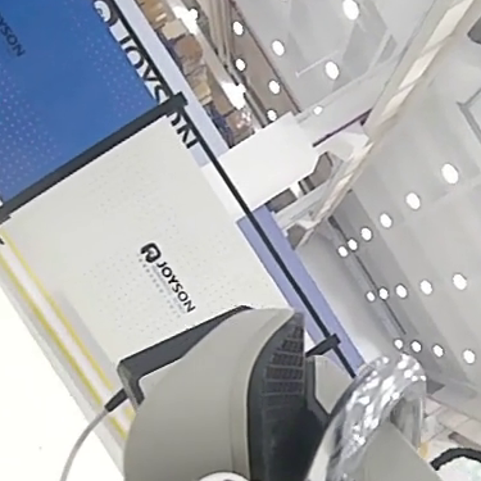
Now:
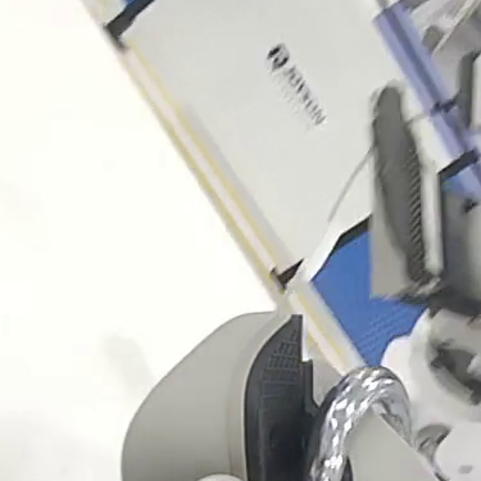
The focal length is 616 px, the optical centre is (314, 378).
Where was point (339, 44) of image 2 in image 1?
[206, 242]
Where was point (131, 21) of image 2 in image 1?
[6, 217]
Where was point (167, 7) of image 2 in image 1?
[43, 207]
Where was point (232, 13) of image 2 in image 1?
[108, 213]
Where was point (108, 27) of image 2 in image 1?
out of view
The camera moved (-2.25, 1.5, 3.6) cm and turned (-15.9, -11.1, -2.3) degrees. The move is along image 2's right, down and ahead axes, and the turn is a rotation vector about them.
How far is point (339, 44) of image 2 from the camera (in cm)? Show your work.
Same point in image 1: (206, 242)
Lens distortion: too large to triangulate
Depth by eye: about 292.2 cm
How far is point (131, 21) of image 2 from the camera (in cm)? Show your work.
Same point in image 1: (6, 217)
Lens distortion: too large to triangulate
Depth by eye: about 295.4 cm
